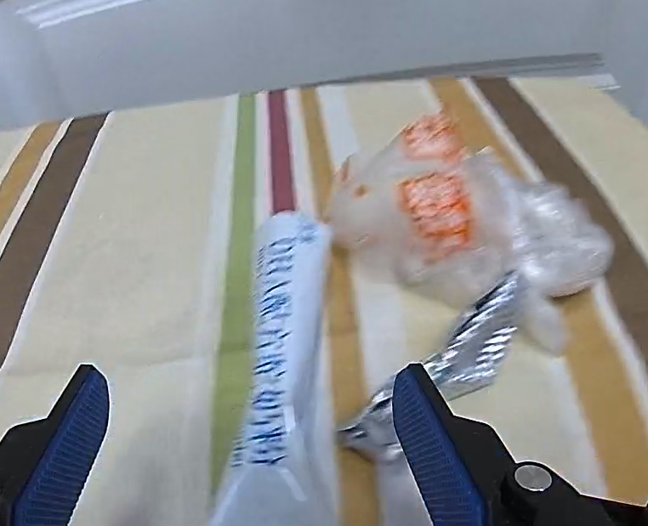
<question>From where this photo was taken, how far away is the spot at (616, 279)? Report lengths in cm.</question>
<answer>21.1 cm</answer>
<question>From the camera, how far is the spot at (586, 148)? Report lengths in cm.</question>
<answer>28.3 cm</answer>
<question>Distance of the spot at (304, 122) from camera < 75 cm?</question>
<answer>yes</answer>
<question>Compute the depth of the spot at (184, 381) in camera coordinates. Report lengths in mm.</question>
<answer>190 mm</answer>
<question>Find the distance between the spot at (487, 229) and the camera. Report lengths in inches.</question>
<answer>7.4 in</answer>
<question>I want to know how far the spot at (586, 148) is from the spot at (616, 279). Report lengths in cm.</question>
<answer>10.8 cm</answer>
